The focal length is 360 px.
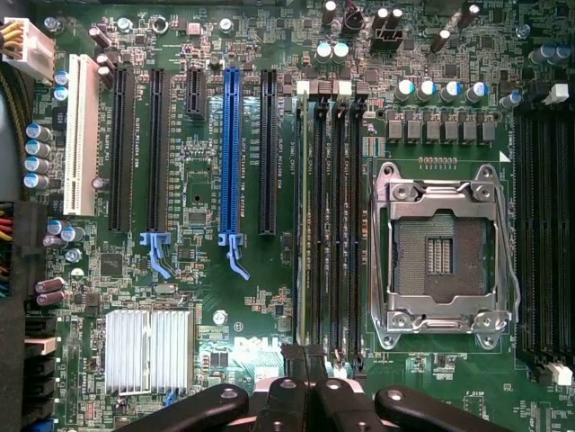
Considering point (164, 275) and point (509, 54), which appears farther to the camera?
point (509, 54)

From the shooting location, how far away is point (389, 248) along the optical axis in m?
0.19

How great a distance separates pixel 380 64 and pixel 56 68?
0.612 feet

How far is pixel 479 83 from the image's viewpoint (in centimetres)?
19.4

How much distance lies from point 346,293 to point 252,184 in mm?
80

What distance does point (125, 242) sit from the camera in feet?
0.65

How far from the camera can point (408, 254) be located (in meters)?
0.20

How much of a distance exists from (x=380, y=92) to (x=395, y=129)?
2.4 centimetres

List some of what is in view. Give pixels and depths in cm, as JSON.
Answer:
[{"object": "ram", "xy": [301, 216], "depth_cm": 19.6}]

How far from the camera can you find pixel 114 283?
0.20 metres

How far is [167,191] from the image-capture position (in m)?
0.20

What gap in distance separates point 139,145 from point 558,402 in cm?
27.5

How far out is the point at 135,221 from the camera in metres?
0.20

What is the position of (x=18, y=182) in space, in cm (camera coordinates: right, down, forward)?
(-15.1, -2.1, 19.7)

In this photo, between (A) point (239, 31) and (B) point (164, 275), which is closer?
(B) point (164, 275)

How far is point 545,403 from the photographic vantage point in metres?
0.20

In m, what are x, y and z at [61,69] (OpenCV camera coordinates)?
(-0.130, -0.086, 0.201)
